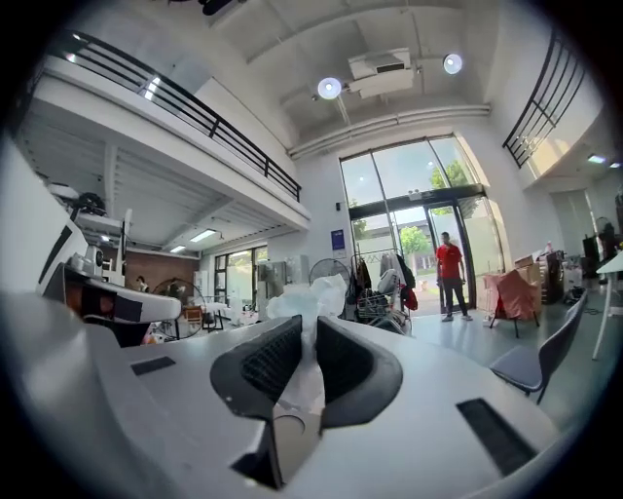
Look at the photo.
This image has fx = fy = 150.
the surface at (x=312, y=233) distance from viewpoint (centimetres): 378
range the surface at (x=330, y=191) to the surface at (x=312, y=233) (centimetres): 123
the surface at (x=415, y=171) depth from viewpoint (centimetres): 310
